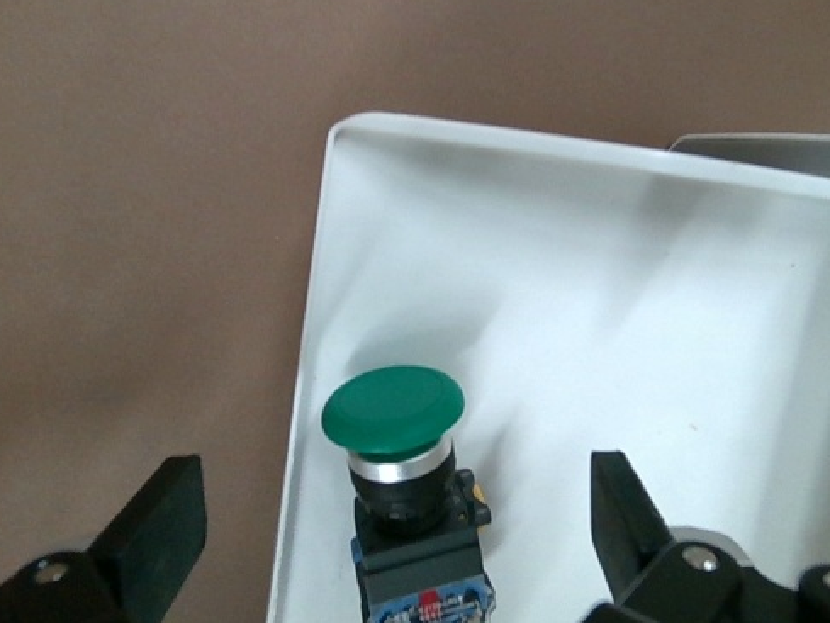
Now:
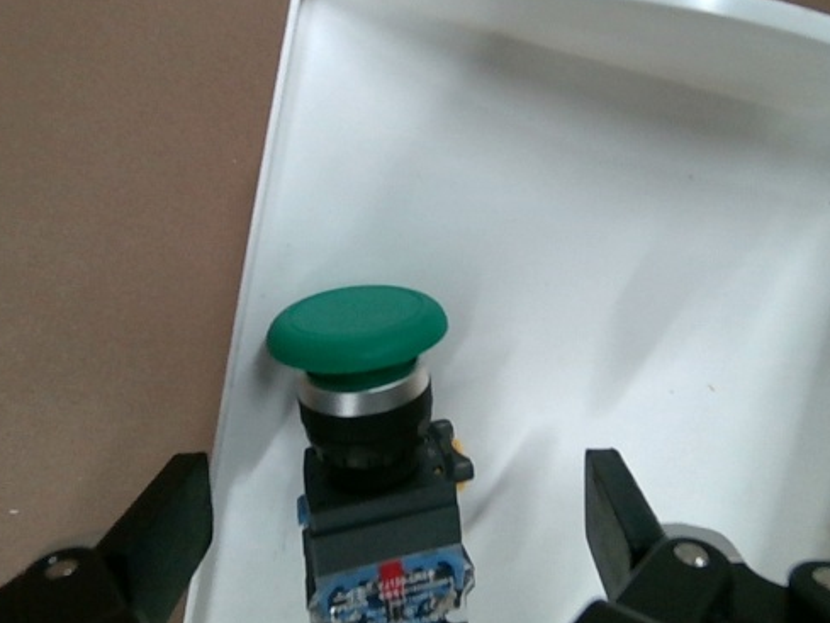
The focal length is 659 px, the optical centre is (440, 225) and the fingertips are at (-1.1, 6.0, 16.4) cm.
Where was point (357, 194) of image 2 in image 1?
[388, 288]
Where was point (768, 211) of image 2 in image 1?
[735, 276]
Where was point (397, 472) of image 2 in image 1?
[430, 520]
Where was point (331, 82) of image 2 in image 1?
[361, 205]
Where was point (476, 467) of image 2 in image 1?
[492, 512]
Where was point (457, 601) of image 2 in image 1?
[483, 618]
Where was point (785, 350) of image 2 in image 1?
[758, 392]
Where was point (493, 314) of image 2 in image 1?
[503, 378]
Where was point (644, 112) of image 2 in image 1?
[625, 203]
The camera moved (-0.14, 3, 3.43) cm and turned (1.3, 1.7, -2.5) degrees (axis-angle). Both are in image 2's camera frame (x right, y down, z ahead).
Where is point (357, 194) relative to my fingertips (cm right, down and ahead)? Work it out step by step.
Match in image 1: (388, 288)
Lens distortion: small
Corrected for the turn = (388, 288) rotated by (-1.3, -1.7, 2.5) degrees = (365, 301)
Shift in y = 301 - 194 = 107 px
Pixels from centre = 301 - 225 = 76 px
Depth = (focal length * move down - pixels from centre * move ahead) / shift = (659 * 3 - 76 * 3.43) / 107 = (1977 - 260.68) / 107 = 1716.32 / 107 = 16.0 cm
Right of the camera = (x - centre x) * depth / focal length = (357 - 440) * 16.0 / 659 = -2.0 cm
Down from the camera = (y - centre y) * depth / focal length = (194 - 225) * 16.0 / 659 = -0.8 cm
Offset = (right, down, depth) - fingertips = (-2.0, -0.8, 16.0) - (-1.1, 6.0, 16.4) = (-0.9, -6.8, -0.4) cm
Between the fingers? no
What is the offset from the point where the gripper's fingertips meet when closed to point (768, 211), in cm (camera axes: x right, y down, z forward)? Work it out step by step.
Match in image 1: (735, 276)
Lens distortion: small
Corrected for the turn = (735, 276) rotated by (-1.3, -1.7, 2.5) degrees = (710, 303)
Shift in y = 303 - 211 = 92 px
Pixels from centre = 303 - 225 = 78 px
Depth = (focal length * move down - pixels from centre * move ahead) / shift = (659 * 3 - 78 * 3.43) / 92 = (1977 - 267.54) / 92 = 1709.46 / 92 = 18.6 cm
Right of the camera = (x - centre x) * depth / focal length = (768 - 440) * 18.6 / 659 = 9.3 cm
Down from the camera = (y - centre y) * depth / focal length = (211 - 225) * 18.6 / 659 = -0.4 cm
Offset = (right, down, depth) - fingertips = (9.3, -0.4, 18.6) - (-1.1, 6.0, 16.4) = (10.4, -6.4, 2.2) cm
Between the fingers? no
